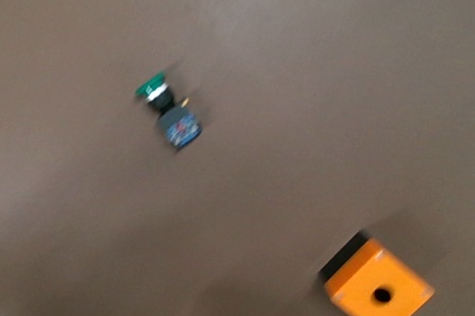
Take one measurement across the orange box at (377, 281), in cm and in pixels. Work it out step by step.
Physical size ≈ 7.9 cm
Edges: (349, 315), (397, 258)
Size in pixels = sqrt((397 - 349)^2 + (315 - 258)^2) = 75 px
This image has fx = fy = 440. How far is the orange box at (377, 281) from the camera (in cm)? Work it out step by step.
Distance from the camera = focal length * physical size / size in pixels = 440 * 7.9 / 75 = 46.3 cm
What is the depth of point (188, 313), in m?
0.552
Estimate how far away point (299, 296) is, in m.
0.537
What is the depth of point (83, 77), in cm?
49.2
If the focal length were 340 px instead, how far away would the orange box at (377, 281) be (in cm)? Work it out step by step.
Distance from the camera = focal length * physical size / size in pixels = 340 * 7.9 / 75 = 35.8 cm
